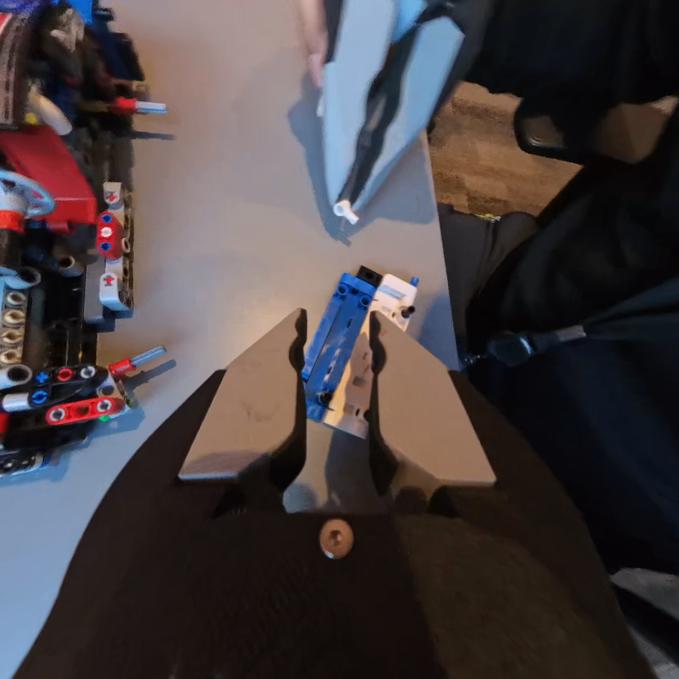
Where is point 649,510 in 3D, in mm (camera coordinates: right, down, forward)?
(206, 114, 190)

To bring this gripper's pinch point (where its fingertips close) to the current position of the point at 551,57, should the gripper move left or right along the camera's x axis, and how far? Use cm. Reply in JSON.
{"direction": "right", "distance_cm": 18.4}

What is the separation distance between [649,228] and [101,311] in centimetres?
33.5

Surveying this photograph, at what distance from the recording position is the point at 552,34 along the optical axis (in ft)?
0.78

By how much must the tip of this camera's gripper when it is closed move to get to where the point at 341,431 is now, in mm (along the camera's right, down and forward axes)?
(1, 68, 12)

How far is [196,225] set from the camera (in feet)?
0.58

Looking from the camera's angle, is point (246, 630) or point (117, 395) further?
point (117, 395)

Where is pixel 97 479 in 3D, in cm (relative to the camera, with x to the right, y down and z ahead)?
(-11.3, 6.5, 13.3)

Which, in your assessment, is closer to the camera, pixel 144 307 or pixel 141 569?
pixel 141 569

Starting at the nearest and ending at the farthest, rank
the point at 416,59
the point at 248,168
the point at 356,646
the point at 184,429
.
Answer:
the point at 356,646 → the point at 184,429 → the point at 416,59 → the point at 248,168

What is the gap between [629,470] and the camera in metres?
0.19

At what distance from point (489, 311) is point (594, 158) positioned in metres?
0.22

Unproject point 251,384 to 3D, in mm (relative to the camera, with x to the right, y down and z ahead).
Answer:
(-27, 14, 88)

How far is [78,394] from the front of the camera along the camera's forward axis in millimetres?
122

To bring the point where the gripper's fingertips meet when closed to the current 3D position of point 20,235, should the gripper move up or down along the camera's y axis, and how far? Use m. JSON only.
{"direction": "up", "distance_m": 0.025}

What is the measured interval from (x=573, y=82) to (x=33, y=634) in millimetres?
516

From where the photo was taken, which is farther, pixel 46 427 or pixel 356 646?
pixel 46 427

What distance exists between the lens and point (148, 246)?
167mm

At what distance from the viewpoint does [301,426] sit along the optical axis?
0.249 feet

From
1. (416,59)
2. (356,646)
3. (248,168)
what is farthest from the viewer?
(248,168)

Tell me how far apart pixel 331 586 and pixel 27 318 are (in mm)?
158

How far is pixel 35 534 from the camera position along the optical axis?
4.87 inches

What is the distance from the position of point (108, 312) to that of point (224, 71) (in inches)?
7.81

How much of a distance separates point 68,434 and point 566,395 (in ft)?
1.02

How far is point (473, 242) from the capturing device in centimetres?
33.3

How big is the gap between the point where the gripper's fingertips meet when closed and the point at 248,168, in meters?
0.13

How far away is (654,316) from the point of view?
0.17 meters
